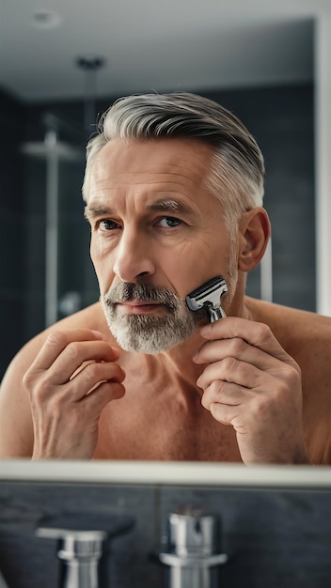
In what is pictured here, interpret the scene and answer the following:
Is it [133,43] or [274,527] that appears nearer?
[274,527]

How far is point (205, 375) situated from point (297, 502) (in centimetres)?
15

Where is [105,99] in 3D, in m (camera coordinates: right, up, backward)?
(-0.06, 0.19, -0.69)

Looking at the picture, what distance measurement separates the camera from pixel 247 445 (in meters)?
0.63

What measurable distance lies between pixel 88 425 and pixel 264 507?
207 mm

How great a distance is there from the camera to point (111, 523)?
574mm

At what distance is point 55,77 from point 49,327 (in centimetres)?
25

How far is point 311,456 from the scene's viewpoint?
2.00 ft

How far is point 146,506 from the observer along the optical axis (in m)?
0.57

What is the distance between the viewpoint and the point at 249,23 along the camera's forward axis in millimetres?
705

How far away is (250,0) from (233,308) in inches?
12.0

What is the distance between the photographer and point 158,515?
0.57m

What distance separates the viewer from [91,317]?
0.70 meters

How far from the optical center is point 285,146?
2.22 feet

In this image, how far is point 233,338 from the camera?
64 cm

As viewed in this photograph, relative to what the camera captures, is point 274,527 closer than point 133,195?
Yes

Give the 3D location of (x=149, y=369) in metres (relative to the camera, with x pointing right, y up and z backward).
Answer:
(-0.02, -0.07, -0.69)

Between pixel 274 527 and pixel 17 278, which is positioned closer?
pixel 274 527

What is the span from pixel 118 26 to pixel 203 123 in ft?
0.52

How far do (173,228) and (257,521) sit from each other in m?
0.26

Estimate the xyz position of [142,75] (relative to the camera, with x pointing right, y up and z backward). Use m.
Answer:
(-0.02, 0.21, -0.69)
